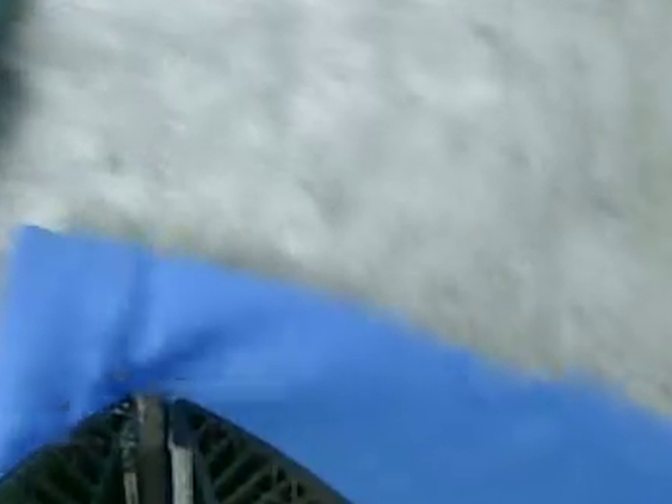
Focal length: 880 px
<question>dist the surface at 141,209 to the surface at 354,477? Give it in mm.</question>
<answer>Roughly 50 mm.</answer>
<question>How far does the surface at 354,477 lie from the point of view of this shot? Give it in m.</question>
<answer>Roughly 0.130 m.</answer>
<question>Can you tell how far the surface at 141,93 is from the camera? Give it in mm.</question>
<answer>Roughly 126 mm.</answer>
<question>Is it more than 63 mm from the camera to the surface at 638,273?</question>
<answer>Yes.</answer>
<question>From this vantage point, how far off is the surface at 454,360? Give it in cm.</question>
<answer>Roughly 13.6 cm.</answer>
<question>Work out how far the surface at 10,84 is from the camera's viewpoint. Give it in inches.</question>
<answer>Roughly 4.8 in.</answer>
